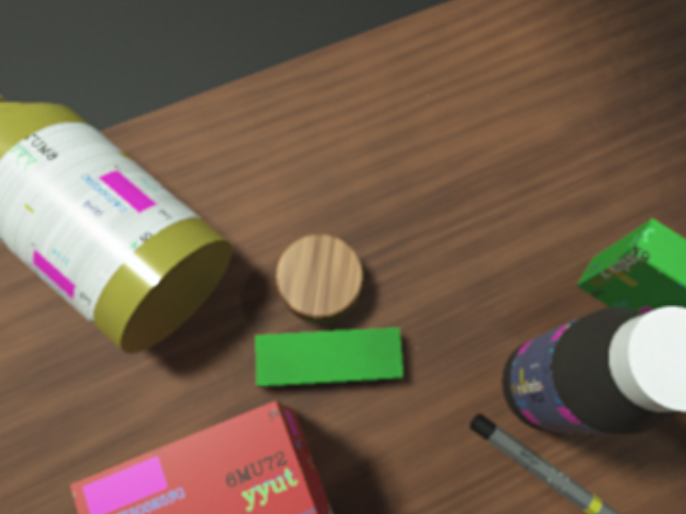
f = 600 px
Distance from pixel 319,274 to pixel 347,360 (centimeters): 4.0
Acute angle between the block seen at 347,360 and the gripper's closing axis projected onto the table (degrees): 3
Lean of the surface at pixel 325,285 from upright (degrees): 90
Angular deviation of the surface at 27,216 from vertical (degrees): 61
